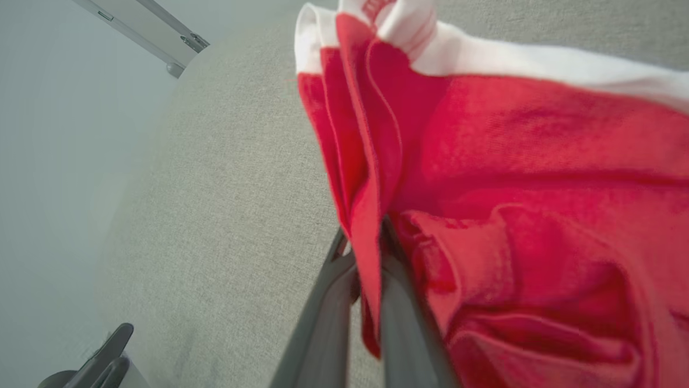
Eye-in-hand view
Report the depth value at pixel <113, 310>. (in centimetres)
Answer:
Roughly 36.7 centimetres.
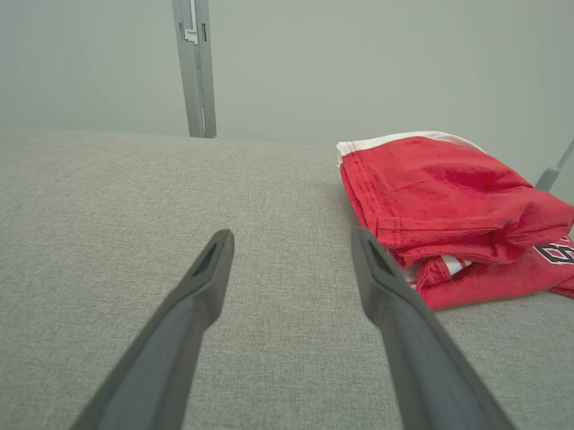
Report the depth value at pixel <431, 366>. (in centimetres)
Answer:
Roughly 6.2 centimetres.
